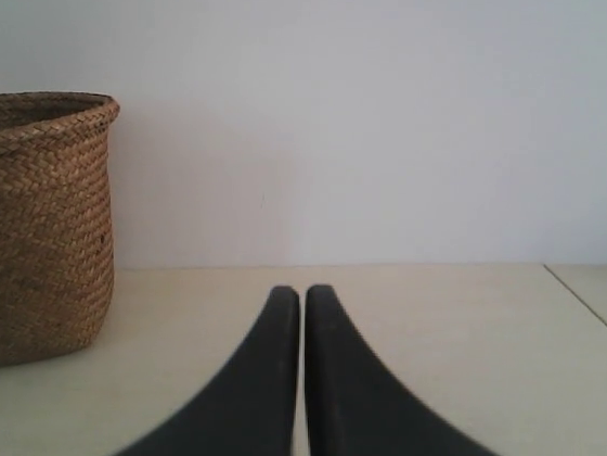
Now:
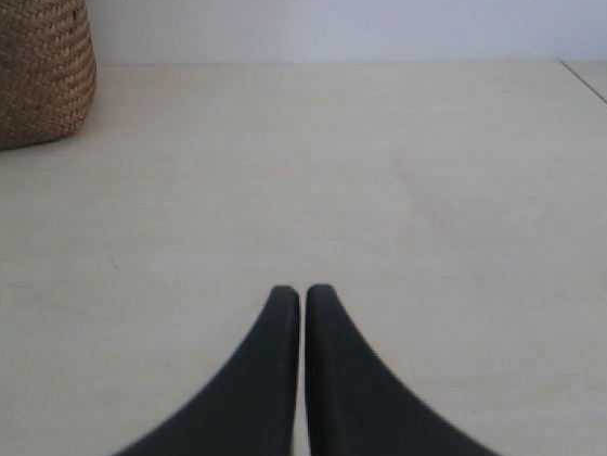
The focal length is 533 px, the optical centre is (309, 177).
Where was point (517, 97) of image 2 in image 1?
[504, 303]
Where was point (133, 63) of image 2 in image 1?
[148, 268]
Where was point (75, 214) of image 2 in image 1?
[81, 437]
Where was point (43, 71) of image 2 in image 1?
[69, 291]
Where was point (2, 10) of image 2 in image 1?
[42, 242]
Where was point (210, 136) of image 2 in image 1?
[215, 346]
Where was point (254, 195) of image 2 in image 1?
hidden
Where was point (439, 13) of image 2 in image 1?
[425, 224]
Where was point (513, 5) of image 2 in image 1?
[491, 217]
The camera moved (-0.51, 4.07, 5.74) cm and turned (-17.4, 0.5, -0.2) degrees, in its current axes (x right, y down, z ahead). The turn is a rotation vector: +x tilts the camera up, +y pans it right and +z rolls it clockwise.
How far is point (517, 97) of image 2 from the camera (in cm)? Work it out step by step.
In image 1: (504, 303)
Lens distortion: small
Without the rotation = (504, 303) rotated by (17.4, -0.5, 0.2) degrees = (494, 139)
Parallax in y = 139 - 97 = 42 px
Pixels from centre = 139 - 177 = -38 px
Depth = (focal length * move down - pixels from centre * move ahead) / parallax = (533 * 4.07 - (-38) * 5.74) / 42 = (2169.31 - (-218.12)) / 42 = 2387.43 / 42 = 56.8 cm
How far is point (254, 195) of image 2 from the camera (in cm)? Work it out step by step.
In image 1: hidden, so can't triangulate
Estimated depth ~ 43.7 cm
